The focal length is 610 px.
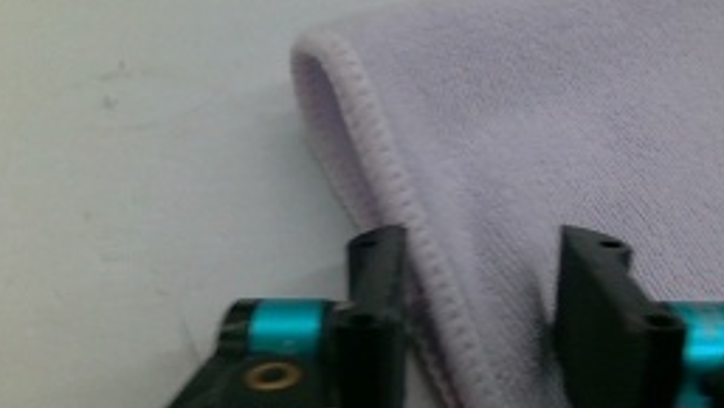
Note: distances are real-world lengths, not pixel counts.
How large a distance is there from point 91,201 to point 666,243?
0.360ft

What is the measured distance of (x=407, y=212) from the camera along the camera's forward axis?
94mm

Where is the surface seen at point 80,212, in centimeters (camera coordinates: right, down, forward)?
(-5.4, 0.2, 12.4)

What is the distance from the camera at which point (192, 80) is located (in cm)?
14.6

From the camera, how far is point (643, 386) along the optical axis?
0.222ft

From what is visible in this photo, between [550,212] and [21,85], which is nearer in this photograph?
[550,212]

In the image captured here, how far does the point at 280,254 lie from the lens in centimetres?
11.9

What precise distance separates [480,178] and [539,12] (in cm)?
4.6

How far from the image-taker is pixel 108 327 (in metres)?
0.110

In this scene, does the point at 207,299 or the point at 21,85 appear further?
the point at 21,85

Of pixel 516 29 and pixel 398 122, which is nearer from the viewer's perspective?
pixel 398 122

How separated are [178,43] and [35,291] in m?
0.068

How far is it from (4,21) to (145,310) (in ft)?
0.294

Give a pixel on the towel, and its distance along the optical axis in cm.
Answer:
(697, 125), 12.7 cm

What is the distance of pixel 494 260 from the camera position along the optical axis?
0.098 meters

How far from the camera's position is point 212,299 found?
11.3cm

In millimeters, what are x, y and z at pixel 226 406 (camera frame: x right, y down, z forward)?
(-14, 21, 64)

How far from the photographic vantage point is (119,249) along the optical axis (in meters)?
0.120
